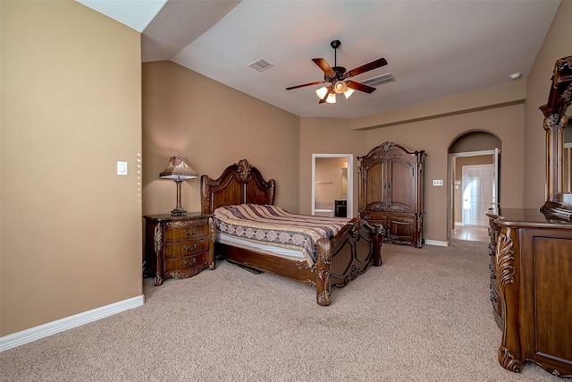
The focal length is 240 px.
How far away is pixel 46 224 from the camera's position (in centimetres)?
184

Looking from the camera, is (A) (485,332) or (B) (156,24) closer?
(A) (485,332)

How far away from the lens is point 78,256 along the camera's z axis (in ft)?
6.48

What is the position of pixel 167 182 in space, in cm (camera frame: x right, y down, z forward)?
(-163, -12, 335)

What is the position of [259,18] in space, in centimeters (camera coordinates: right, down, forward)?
(-27, -176, 247)

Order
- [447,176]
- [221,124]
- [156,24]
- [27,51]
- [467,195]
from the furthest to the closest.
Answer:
[467,195]
[447,176]
[221,124]
[156,24]
[27,51]

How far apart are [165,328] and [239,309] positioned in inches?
24.2

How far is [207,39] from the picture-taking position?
2.87 m

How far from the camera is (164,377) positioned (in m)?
1.39

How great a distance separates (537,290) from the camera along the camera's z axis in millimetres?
1383

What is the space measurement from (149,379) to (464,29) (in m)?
4.11

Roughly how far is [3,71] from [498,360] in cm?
378

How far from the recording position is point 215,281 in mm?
2895

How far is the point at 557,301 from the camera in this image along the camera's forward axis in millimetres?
1340

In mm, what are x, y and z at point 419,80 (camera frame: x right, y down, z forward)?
(2114, -1753, 3842)

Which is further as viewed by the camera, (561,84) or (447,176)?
(447,176)

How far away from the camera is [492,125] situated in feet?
14.6

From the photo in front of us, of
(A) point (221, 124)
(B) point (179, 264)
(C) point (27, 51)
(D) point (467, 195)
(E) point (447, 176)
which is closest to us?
(C) point (27, 51)

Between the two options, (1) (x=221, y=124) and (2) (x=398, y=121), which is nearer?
(1) (x=221, y=124)

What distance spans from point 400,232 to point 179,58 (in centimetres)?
487

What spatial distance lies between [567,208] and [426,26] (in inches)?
83.5

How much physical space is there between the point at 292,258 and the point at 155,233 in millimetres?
1581

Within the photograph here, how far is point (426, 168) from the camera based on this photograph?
517 cm
